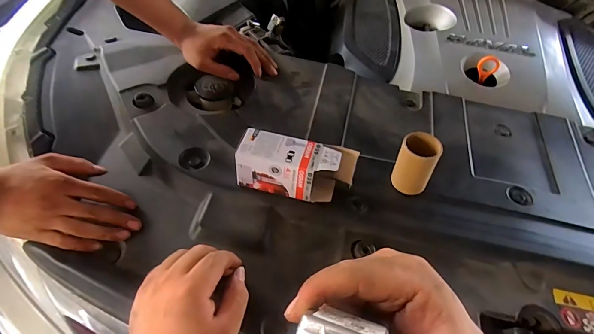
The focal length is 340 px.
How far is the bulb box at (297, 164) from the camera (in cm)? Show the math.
Edge pixels: (235, 154), (352, 179)
Real size ~ 14.2 cm
Size in pixels = sqrt((352 - 235)**2 + (179 - 154)**2) = 120 px
Depth = focal length * real size / size in pixels = 340 * 14.2 / 120 = 40.2 cm
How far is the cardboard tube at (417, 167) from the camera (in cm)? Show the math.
Edge pixels: (429, 133), (400, 192)
Real size ~ 7.9 cm
Size in pixels = sqrt((429 - 400)**2 + (192 - 133)**2) = 66 px
Depth = focal length * real size / size in pixels = 340 * 7.9 / 66 = 40.7 cm
